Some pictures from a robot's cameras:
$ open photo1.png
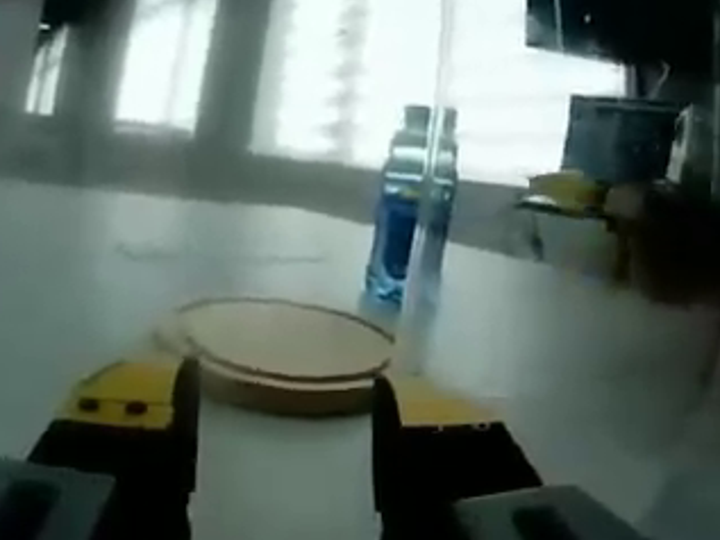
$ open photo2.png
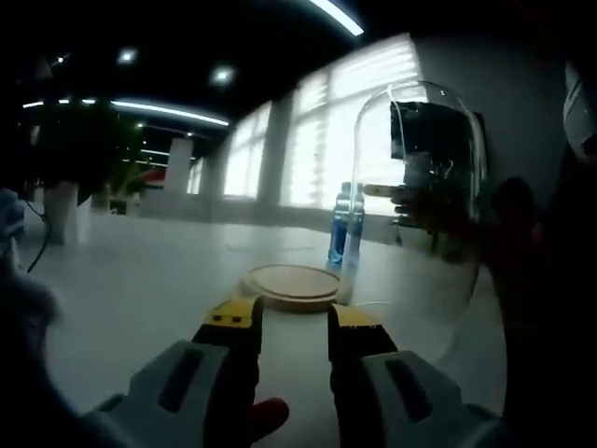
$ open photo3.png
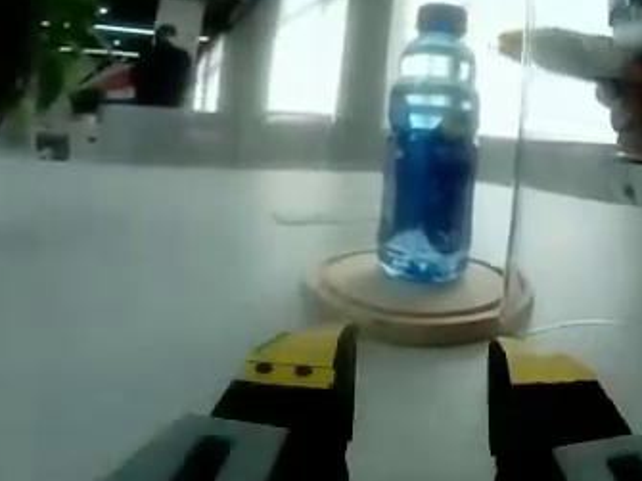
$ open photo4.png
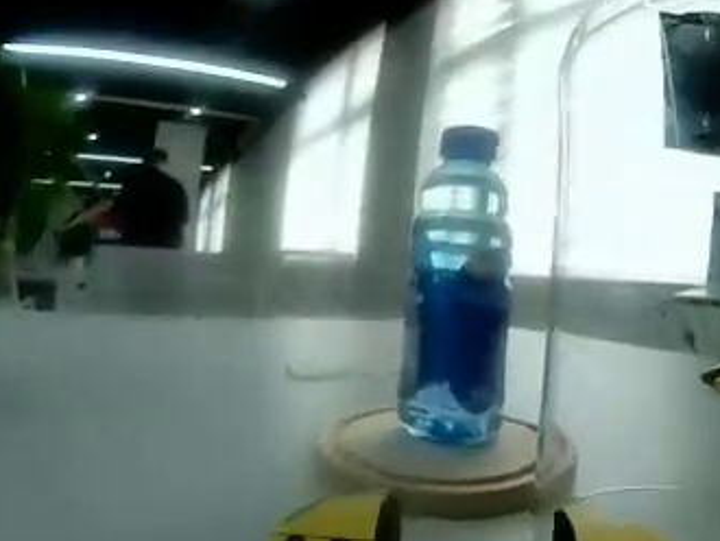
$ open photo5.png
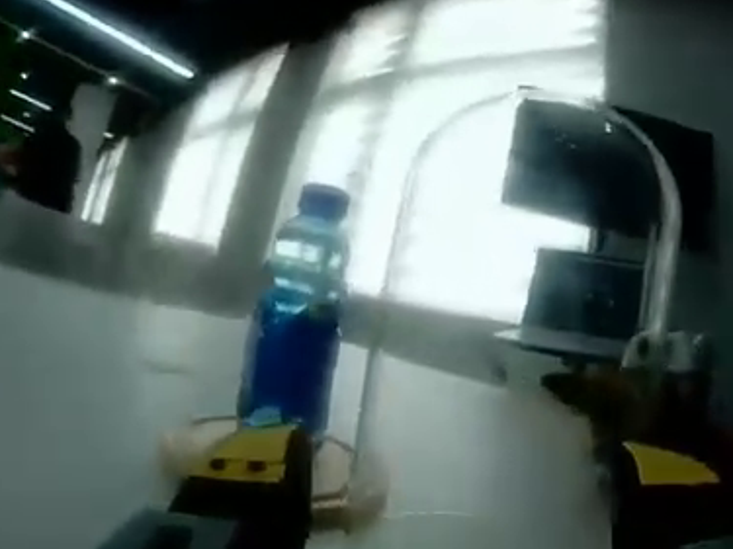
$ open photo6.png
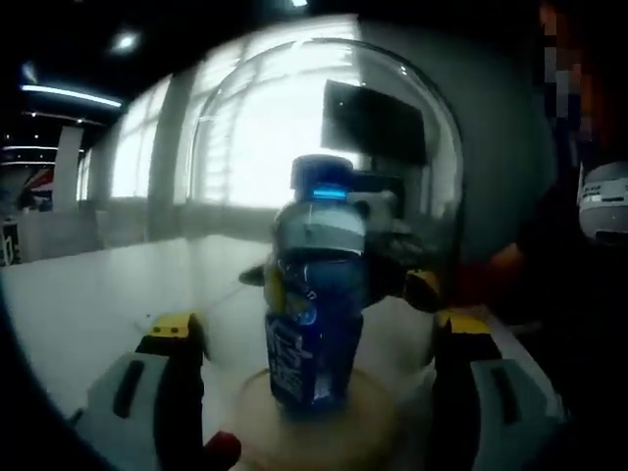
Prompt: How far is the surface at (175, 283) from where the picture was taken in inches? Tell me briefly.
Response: The depth of the surface at (175, 283) is 16.1 inches.

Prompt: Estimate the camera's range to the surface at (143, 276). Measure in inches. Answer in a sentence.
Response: From the viewpoint of this photo, the surface at (143, 276) is 15.7 inches away.

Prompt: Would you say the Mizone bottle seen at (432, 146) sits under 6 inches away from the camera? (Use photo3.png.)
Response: No

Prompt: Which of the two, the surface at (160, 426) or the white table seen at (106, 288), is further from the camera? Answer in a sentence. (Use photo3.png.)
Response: Between the surface at (160, 426) and the white table seen at (106, 288), the one lying at greater depth is the white table seen at (106, 288).

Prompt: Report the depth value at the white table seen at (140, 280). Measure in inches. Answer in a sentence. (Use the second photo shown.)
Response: The white table seen at (140, 280) sits 8.2 inches from the camera.

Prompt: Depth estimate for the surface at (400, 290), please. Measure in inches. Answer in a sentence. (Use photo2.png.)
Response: The distance from the camera to the surface at (400, 290) is 13.0 inches.

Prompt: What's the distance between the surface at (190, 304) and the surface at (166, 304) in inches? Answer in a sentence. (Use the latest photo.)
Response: The surface at (166, 304) lies at a distance from the surface at (190, 304) of about 2.1 inches.

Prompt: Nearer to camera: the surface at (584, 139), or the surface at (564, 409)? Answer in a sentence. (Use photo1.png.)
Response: Between the surface at (584, 139) and the surface at (564, 409), the one more in the foreground is the surface at (564, 409).

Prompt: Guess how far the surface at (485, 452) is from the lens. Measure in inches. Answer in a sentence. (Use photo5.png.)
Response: The estimated depth of the surface at (485, 452) from the camera is 17.7 inches.

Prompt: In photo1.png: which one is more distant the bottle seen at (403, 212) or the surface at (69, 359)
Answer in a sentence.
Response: Of the two, the bottle seen at (403, 212) and the surface at (69, 359), the farther is the bottle seen at (403, 212).

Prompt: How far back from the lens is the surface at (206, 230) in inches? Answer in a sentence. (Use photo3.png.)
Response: The range from the camera to the surface at (206, 230) is 19.7 inches.

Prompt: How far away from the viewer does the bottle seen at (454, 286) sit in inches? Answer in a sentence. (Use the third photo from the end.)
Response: Relative to the camera, the bottle seen at (454, 286) sits at a depth of 10.9 inches.

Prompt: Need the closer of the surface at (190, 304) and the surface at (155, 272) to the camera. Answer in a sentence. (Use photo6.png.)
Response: Comparing how far the surface at (190, 304) and the surface at (155, 272) are from the camera, the nearer is the surface at (190, 304).

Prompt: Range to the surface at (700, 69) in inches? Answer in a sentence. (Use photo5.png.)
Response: The estimated depth of the surface at (700, 69) from the camera is 37.5 inches.

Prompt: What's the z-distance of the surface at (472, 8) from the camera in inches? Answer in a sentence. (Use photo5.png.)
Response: The surface at (472, 8) lies at roughly 70.3 inches from the camera.

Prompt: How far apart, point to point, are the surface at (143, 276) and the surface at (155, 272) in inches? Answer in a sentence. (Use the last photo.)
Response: The distance from the surface at (143, 276) to the surface at (155, 272) is 1.8 inches.

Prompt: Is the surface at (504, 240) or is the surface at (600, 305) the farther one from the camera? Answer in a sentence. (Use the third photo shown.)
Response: Comparing the surface at (600, 305) and the surface at (504, 240), the more distant object is the surface at (504, 240).

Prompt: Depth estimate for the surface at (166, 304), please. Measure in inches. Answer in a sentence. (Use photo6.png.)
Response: The surface at (166, 304) appears at a camera distance of 12.0 inches.

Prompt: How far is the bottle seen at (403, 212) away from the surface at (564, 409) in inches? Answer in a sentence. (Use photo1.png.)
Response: The vector from the bottle seen at (403, 212) to the surface at (564, 409) has a length of 11.0 inches.

